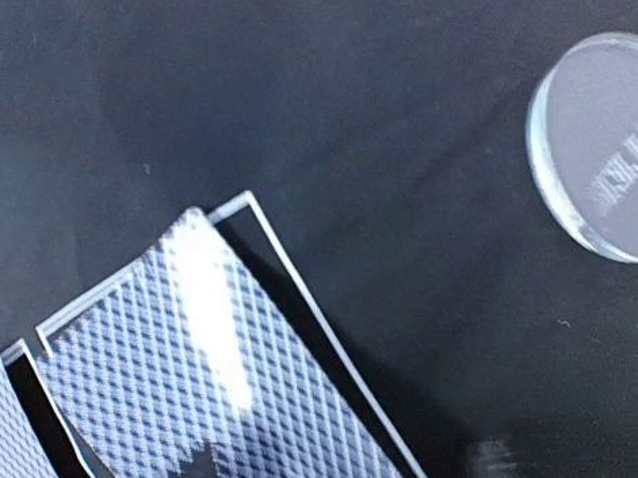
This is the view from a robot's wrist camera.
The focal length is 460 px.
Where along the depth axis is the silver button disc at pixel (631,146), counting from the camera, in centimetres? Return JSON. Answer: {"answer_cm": 9.6}
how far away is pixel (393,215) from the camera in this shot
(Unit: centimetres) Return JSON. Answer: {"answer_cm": 10.4}
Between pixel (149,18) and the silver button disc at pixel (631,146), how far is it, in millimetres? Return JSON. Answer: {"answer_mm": 135}
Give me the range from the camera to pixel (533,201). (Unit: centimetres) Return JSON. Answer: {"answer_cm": 10.2}
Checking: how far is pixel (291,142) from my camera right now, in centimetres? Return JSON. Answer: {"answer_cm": 10.8}
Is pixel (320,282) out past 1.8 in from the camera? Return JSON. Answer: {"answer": true}
